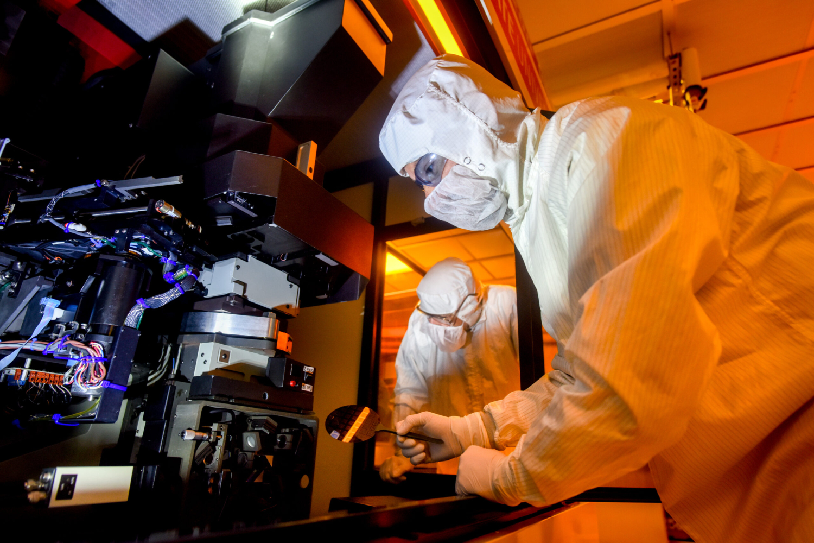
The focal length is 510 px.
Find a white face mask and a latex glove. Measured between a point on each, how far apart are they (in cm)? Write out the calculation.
White face mask: pixel (466, 200), depth ≈ 95.5 cm
Latex glove: pixel (444, 432), depth ≈ 101.1 cm
Difference across the image ≈ 44.9 cm
Depth difference = 101.1 − 95.5 = 5.6 cm
Total distance = √(difference across the image² + depth difference²) = √(44.9² + 5.6²) = 45.2 cm
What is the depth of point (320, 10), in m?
1.00
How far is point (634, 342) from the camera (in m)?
0.55
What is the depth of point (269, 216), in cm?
83.0
